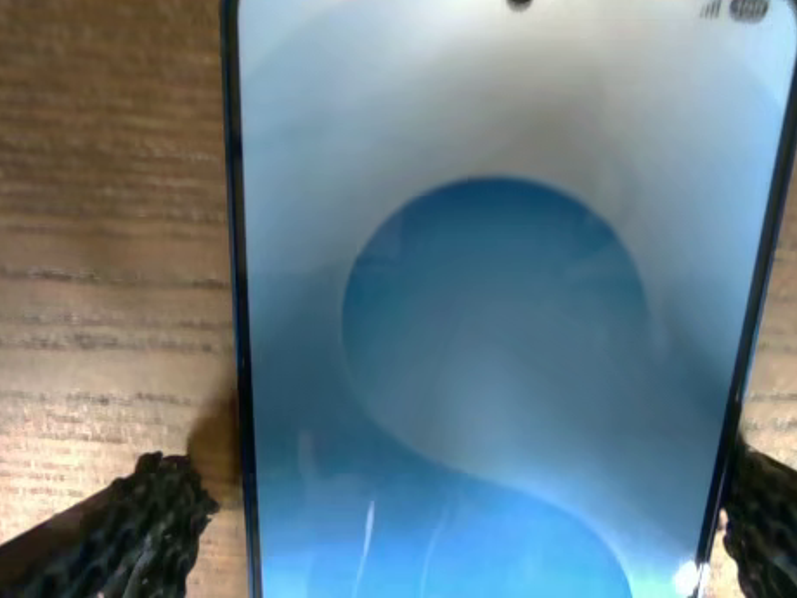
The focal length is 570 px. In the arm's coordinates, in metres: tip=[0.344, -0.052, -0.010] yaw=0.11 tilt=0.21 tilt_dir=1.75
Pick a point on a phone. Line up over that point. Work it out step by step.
Phone: pixel (511, 137)
Spot straight below the gripper: (463, 486)
Error right in the picture ≈ 0.007 m
Error up in the picture ≈ 0.058 m
Picture right, in the arm's axes = (cos(yaw), sin(yaw)) = (cos(0.11), sin(0.11)) = (0.994, 0.110)
Picture up, in the arm's axes = (-sin(yaw), cos(yaw)) = (-0.110, 0.994)
Move = error right × picture right + error up × picture up = 0.007 × (0.994, 0.110) + 0.058 × (-0.110, 0.994) = (0.001, 0.058) m
New position = tip + move = (0.344, -0.052) + (0.001, 0.058) = (0.345, 0.006) m
Length of the move = √(0.001² + 0.058²) = 0.058 m
Already lined up (within 0.02 m)? 0.058 ≥ 0.02, so no
